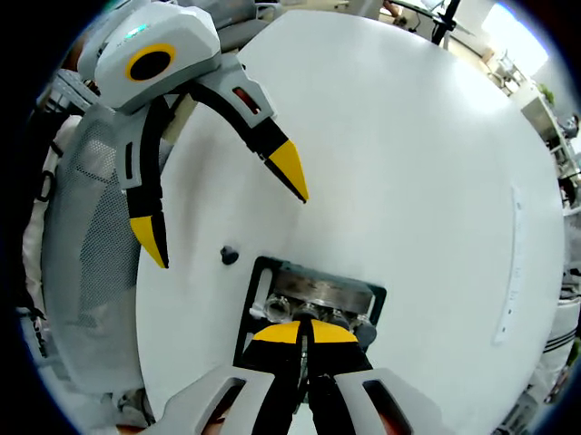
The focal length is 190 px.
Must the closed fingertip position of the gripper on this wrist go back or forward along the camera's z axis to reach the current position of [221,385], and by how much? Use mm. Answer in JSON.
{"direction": "back", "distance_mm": 82}

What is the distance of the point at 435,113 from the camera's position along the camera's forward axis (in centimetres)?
20.9

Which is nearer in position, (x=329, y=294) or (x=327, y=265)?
(x=329, y=294)

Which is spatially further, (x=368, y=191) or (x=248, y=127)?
(x=368, y=191)

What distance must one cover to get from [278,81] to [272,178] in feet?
0.548

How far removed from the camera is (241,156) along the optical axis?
0.210 meters

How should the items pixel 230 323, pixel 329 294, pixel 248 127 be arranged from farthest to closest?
pixel 230 323 → pixel 329 294 → pixel 248 127

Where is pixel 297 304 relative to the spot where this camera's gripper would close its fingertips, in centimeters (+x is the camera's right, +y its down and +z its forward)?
(-0.6, -0.2, 1.9)

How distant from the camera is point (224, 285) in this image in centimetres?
19.4

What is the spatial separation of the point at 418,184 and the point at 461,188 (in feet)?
0.267

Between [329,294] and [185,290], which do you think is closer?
[329,294]

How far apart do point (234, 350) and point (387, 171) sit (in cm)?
27.5

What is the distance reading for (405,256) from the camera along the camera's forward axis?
0.189 metres

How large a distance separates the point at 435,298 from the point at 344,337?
176 millimetres

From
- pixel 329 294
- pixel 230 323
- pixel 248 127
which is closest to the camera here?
pixel 248 127

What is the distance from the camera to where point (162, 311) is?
0.193 m

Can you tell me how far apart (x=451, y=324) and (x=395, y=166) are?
8.82 inches

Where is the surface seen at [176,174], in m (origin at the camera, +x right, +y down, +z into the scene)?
(-0.163, -0.073, 0.212)

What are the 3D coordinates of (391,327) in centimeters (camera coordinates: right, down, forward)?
(10.5, 11.2, 18.0)

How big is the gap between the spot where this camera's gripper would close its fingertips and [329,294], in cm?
3.0

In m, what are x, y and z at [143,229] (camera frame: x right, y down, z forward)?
(-0.118, 0.000, 0.112)

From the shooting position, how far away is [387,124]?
0.208 m

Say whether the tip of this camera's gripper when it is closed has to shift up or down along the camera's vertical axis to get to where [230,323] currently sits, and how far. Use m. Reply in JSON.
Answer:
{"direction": "down", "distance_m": 0.045}

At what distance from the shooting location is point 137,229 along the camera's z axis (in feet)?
0.359

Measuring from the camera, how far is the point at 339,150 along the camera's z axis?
20.6 centimetres

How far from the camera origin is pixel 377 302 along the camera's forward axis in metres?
0.178

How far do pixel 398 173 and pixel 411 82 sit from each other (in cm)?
20.6
